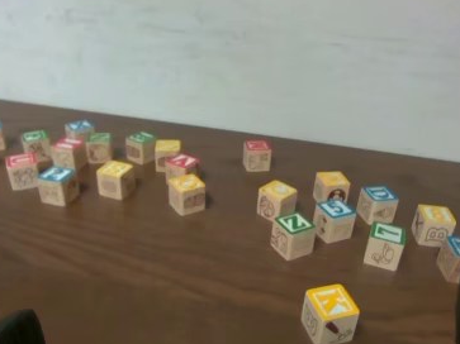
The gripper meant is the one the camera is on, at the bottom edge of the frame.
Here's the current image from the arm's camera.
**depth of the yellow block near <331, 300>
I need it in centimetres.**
30.2 cm

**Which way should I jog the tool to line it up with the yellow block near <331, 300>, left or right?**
Right

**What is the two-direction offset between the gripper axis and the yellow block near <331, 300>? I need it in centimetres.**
6.5 cm right, 12.7 cm down

